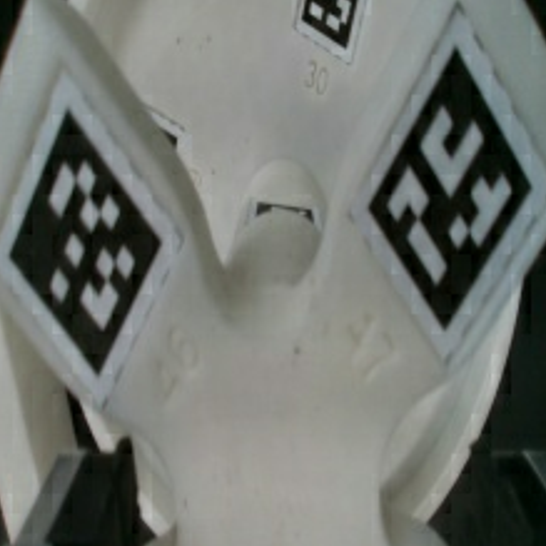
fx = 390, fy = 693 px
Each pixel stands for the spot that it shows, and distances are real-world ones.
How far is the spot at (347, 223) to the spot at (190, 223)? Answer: 2.7 cm
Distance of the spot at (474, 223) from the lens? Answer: 6.6 cm
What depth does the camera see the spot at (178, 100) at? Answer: 17.0 cm
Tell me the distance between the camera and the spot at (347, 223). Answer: 6.7 cm
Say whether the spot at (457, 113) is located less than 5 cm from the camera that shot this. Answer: No
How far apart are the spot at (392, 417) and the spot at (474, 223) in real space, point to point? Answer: 2.4 cm
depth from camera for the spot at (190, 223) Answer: 6.9 cm
